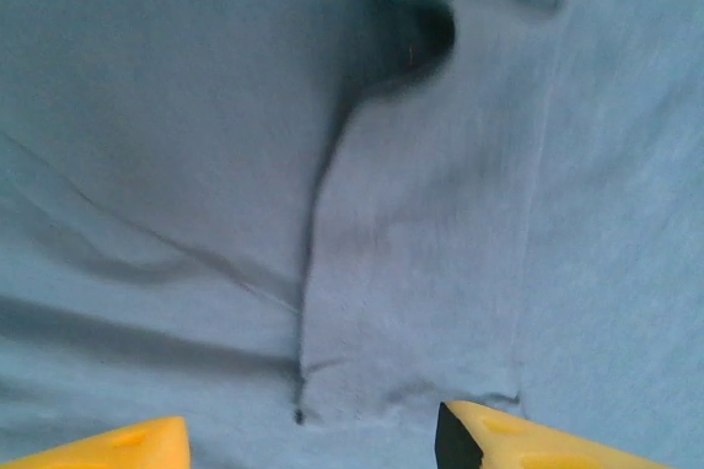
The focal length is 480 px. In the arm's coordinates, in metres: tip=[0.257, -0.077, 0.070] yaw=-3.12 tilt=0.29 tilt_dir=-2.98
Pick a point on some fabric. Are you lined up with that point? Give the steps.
Fabric: pixel (252, 195)
Where the gripper would land: (255, 286)
Offset right in the image: about 0.002 m
Offset up in the image: about 0.029 m
Image right, in the arm's axes = (cos(yaw), sin(yaw)) = (cos(-3.12), sin(-3.12)) = (-1.000, -0.022)
Image up, in the arm's axes = (-sin(yaw), cos(yaw)) = (0.022, -1.000)
Move = offset right * image right + offset up * image up = 0.002 * (-1.000, -0.022) + 0.029 * (0.022, -1.000) = (-0.001, -0.029) m
Target = tip + move = (0.257, -0.077) + (-0.001, -0.029) = (0.256, -0.106) m
Length of the move = sqrt((-0.001)^2 + (-0.029)^2) = 0.029 m
Lined up (within 0.02 m)? 0.029 >= 0.02, so no
